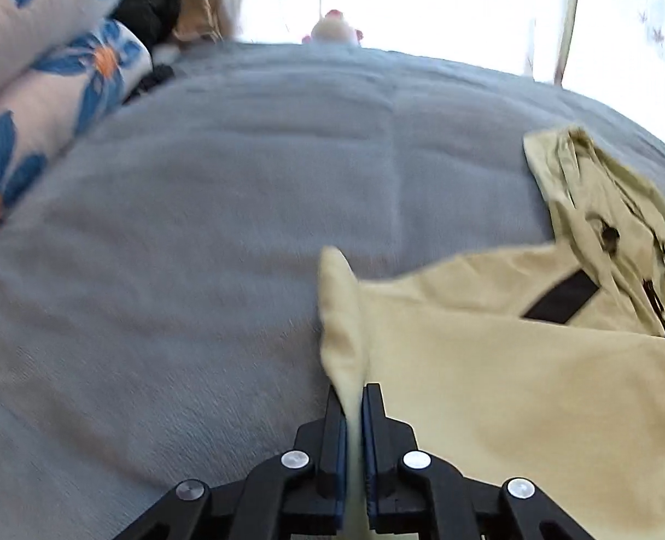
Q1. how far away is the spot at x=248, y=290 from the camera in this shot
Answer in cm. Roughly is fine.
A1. 20

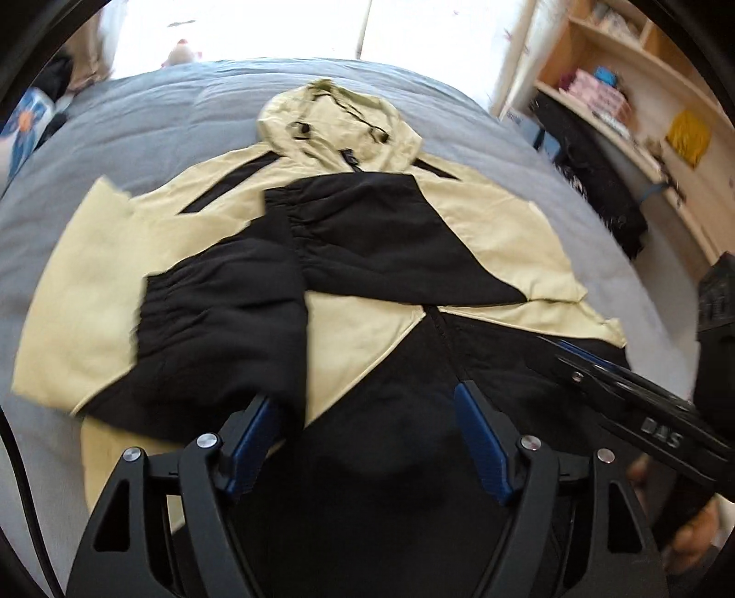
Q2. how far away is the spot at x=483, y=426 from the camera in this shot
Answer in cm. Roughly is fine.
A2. 8

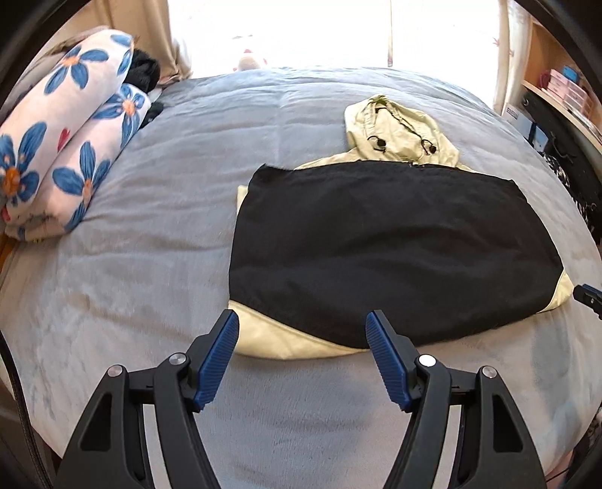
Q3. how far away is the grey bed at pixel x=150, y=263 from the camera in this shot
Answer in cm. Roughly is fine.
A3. 29

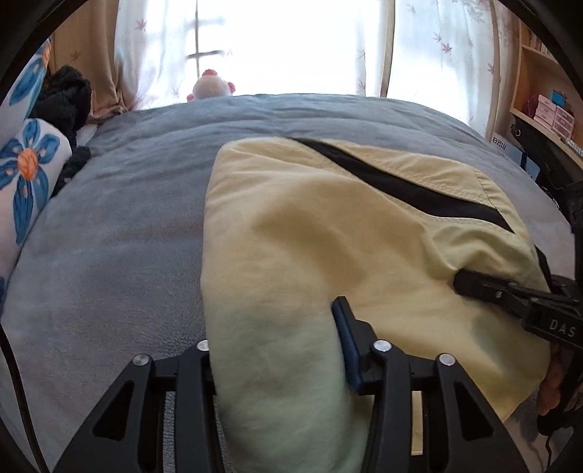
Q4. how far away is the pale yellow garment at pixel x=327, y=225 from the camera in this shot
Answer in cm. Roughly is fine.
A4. 13

